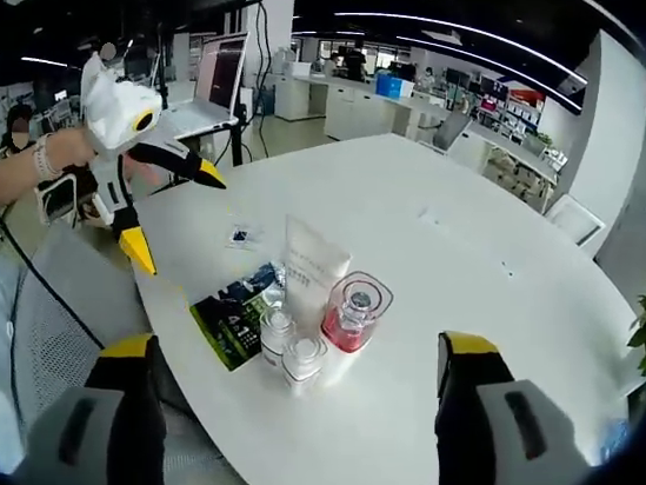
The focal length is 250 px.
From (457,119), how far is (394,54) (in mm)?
4178

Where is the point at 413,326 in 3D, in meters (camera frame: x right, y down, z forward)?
(0.134, 0.124, 0.333)

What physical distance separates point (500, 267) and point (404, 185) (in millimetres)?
353

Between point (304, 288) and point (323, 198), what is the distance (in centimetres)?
38.5

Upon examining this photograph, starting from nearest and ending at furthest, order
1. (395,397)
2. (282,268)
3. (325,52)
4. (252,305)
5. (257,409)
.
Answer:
(257,409) → (395,397) → (252,305) → (282,268) → (325,52)

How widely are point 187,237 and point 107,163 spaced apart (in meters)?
0.248

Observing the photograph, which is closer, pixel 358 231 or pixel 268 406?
pixel 268 406

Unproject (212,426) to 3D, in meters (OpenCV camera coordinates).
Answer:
(-0.112, 0.204, 0.194)

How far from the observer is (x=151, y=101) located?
0.162 m

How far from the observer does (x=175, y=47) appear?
9.114ft

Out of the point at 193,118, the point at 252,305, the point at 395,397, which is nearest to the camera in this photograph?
the point at 395,397

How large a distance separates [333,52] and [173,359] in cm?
577.2

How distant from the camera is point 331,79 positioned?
116.38 inches

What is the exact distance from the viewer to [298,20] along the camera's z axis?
3995 millimetres

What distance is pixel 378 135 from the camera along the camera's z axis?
101.5 centimetres

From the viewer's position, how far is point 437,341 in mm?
314

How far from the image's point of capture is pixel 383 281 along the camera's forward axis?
0.391 meters

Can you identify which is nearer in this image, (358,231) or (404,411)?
(404,411)

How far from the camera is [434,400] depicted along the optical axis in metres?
0.246

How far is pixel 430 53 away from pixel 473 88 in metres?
1.456

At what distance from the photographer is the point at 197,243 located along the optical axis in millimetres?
398

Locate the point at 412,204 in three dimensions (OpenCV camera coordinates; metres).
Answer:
(0.228, -0.094, 0.595)

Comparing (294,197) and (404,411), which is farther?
(294,197)
